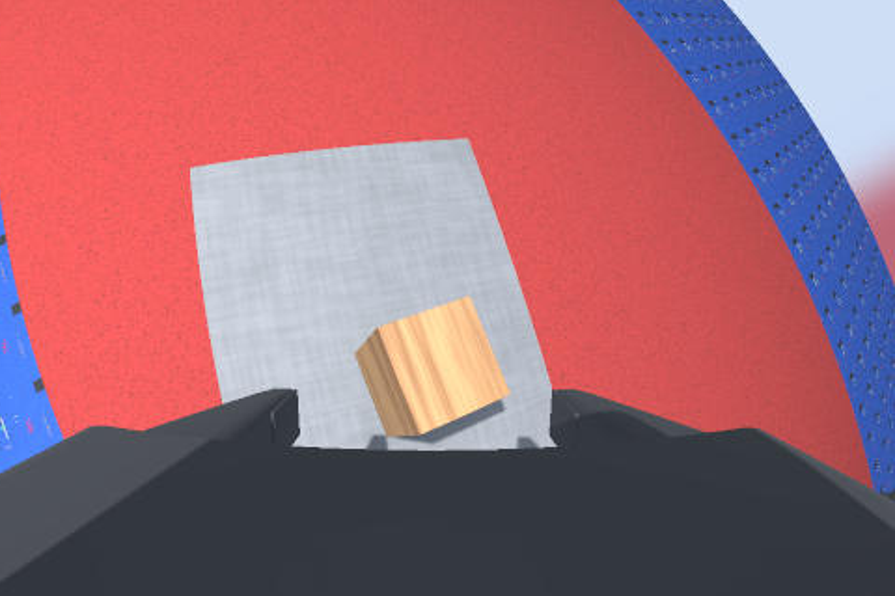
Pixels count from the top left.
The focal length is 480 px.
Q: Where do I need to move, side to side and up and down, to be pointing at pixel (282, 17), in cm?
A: 14 centimetres left / 30 centimetres up.
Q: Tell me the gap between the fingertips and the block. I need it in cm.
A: 12 centimetres.
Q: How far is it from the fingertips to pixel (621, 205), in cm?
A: 40 centimetres.
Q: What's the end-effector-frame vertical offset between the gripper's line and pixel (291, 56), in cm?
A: 25 centimetres up.
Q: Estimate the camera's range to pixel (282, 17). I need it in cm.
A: 41 centimetres.
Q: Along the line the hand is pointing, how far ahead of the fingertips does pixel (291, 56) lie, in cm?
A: 27 centimetres.
